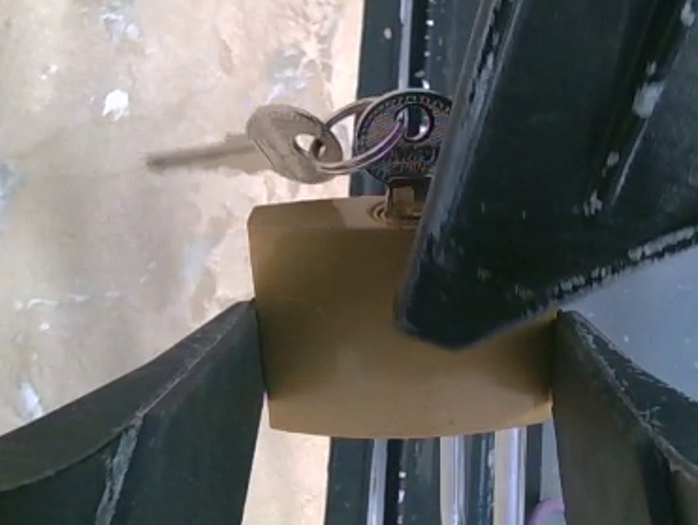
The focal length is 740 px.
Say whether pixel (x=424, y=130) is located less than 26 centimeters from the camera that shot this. Yes.
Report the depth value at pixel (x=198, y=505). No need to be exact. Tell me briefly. Looks like 10 centimeters.
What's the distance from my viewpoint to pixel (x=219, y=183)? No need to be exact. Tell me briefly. Pixel (x=219, y=183) sits about 28 centimeters away.
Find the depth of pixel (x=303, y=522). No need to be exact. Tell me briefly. 30 centimeters or so.
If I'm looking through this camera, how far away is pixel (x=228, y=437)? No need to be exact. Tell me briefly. 12 centimeters from the camera.
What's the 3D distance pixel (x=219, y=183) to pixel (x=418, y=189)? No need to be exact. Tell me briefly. Looks like 16 centimeters.
